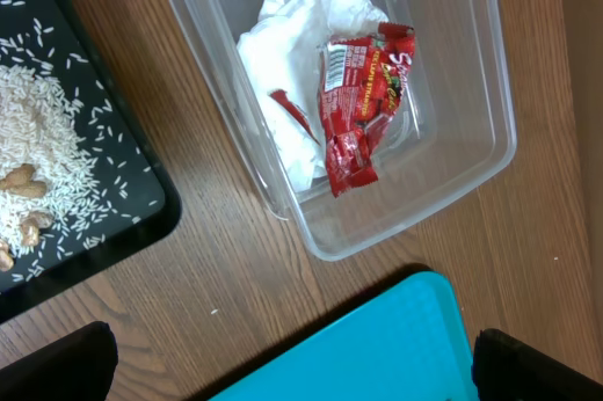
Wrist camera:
quick check: the small red snack wrapper left or right of the tool tip -> Right.
Robot, how far forward along the gripper's axis is the small red snack wrapper from your fingertips, in cm? -> Roughly 21.9 cm.
Vertical offset of the small red snack wrapper w.r.t. gripper axis, gripper frame. Use cm. -> Up 1.9 cm.
